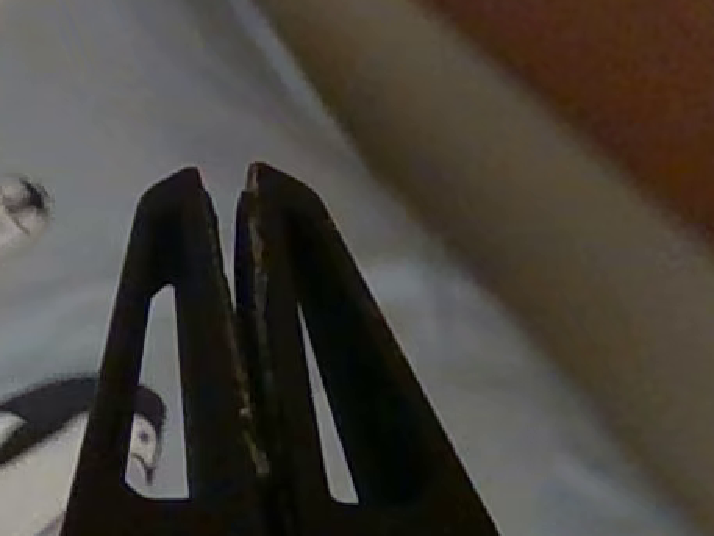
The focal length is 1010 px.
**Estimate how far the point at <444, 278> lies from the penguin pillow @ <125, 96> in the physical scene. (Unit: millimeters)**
180

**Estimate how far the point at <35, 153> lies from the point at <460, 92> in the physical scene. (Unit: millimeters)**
247

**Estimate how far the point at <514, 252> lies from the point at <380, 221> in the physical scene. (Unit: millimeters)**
148

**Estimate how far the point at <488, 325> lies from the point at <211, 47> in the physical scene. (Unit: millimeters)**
210

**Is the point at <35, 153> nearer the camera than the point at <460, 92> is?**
Yes.

